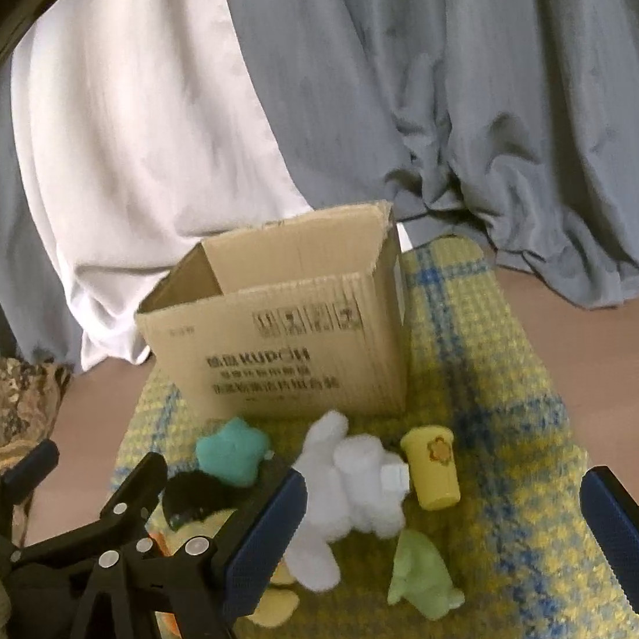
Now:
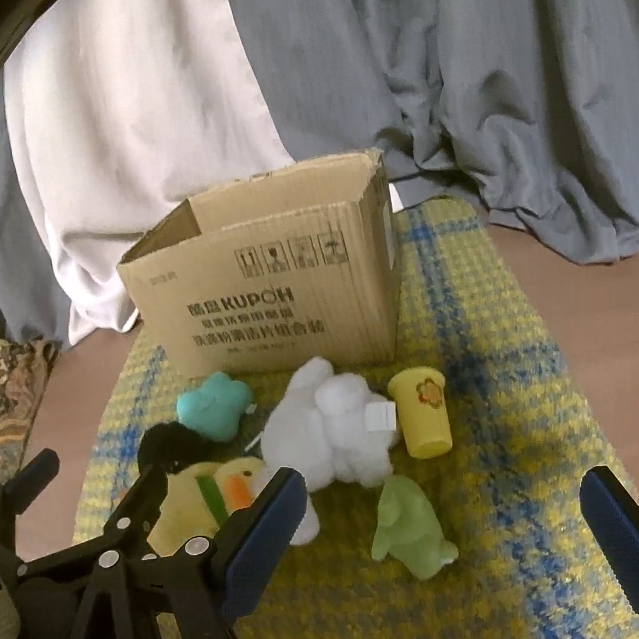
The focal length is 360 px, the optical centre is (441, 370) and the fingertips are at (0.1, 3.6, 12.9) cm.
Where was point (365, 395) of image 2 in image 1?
[381, 456]
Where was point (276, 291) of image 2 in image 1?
[293, 351]
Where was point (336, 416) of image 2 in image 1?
[353, 475]
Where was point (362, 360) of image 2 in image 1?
[375, 412]
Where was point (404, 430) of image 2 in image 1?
[416, 485]
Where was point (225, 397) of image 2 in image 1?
[244, 444]
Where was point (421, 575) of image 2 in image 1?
[431, 617]
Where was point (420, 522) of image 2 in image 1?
[431, 573]
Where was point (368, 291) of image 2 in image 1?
[381, 354]
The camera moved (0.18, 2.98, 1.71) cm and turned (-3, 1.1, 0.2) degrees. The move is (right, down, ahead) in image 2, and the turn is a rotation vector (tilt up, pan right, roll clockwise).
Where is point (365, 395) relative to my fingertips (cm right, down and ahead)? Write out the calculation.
Match in image 1: (381, 456)
Lens distortion: small
Corrected for the turn = (381, 456) rotated by (3, -1.1, -0.2) degrees = (375, 437)
Disparity in y = 437 - 395 = 42 px
Pixels from centre = 437 - 370 = 67 px
Depth = (focal length · move down - pixels from centre · move ahead) / disparity = (360 · 2.98 - 67 · 1.71) / 42 = (1072.8 - 114.57) / 42 = 958.23 / 42 = 22.8 cm
Right of the camera = (x - centre x) · depth / focal length = (365 - 441) · 22.8 / 360 = -4.8 cm
Down from the camera = (y - centre y) · depth / focal length = (395 - 370) · 22.8 / 360 = 1.6 cm
Offset = (right, down, depth) - fingertips = (-4.8, 1.6, 22.8) - (0.1, 3.6, 12.9) = (-4.9, -2.0, 9.9) cm
Between the fingers? no
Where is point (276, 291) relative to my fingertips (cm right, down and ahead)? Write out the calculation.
Match in image 1: (293, 351)
Lens distortion: too large to triangulate
Depth by eye ≈ 24.0 cm
Right of the camera ≈ -12.1 cm
Down from the camera ≈ -5.7 cm
Offset = (right, down, depth) - fingertips = (-12.1, -5.7, 24.0) - (0.1, 3.6, 12.9) = (-12.2, -9.3, 11.1) cm
Between the fingers? no
